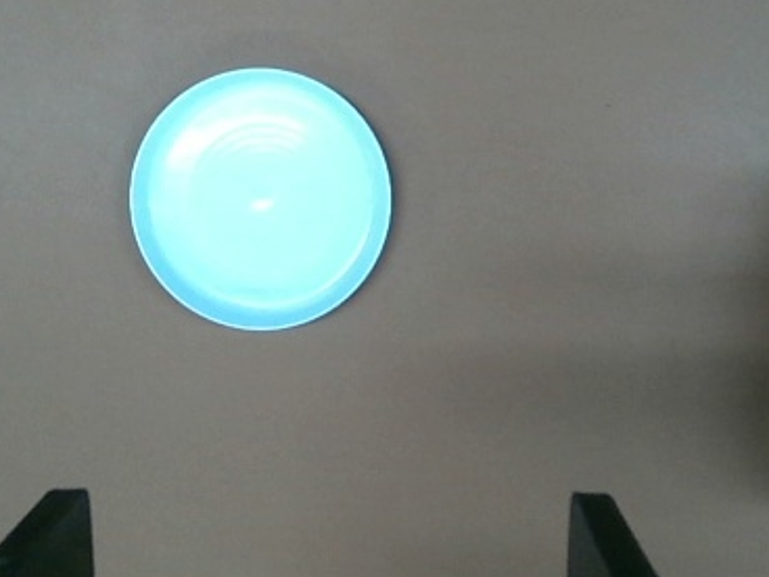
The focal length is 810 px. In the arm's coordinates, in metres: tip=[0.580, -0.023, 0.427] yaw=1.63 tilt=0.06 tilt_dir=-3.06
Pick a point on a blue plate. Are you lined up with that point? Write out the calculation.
Blue plate: pixel (260, 197)
Going straight down, the gripper lands at: (369, 302)
Error right in the picture ≈ -0.077 m
Error up in the picture ≈ 0.078 m
Picture right, in the arm's axes = (cos(yaw), sin(yaw)) = (cos(1.63), sin(1.63)) = (-0.059, 0.998)
Picture up, in the arm's axes = (-sin(yaw), cos(yaw)) = (-0.998, -0.059)
Move = error right × picture right + error up × picture up = -0.077 × (-0.059, 0.998) + 0.078 × (-0.998, -0.059) = (-0.073, -0.081) m
Goal = tip + move = (0.580, -0.023) + (-0.073, -0.081) = (0.507, -0.104) m
Distance to move = √((-0.073)² + (-0.081)²) = 0.109 m
Lined up (within 0.02 m)? 0.109 ≥ 0.02, so no
